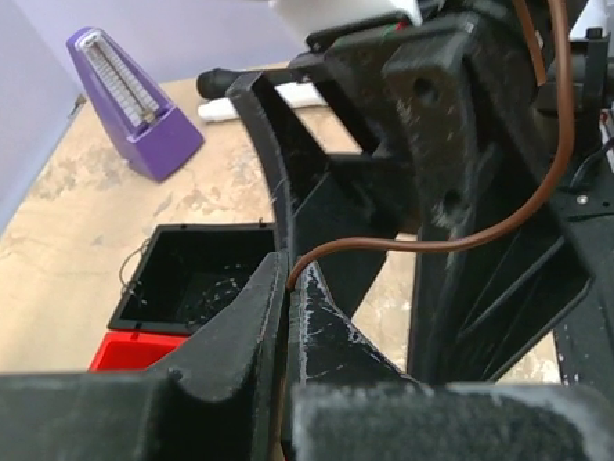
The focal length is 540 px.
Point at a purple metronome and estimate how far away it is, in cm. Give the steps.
Position in the image: (154, 136)
Edges: (67, 40), (180, 165)
Apparent size = √((180 − 67)² + (165 − 40)²) = 169 px
True size ≈ 20.9 cm
Depth = focal length × true size ÷ apparent size = 540 × 20.9 ÷ 169 = 66.8 cm
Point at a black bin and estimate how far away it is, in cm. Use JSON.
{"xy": [194, 267], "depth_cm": 58.3}
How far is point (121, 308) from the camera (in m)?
0.494
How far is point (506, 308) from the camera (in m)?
0.169
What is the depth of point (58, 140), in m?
0.901
